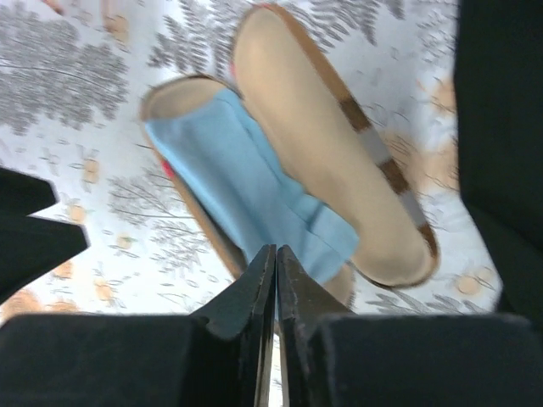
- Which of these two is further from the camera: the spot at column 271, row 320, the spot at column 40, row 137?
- The spot at column 40, row 137.
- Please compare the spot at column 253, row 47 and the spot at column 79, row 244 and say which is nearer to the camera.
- The spot at column 79, row 244.
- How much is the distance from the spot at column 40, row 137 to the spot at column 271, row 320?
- 25.1 cm.
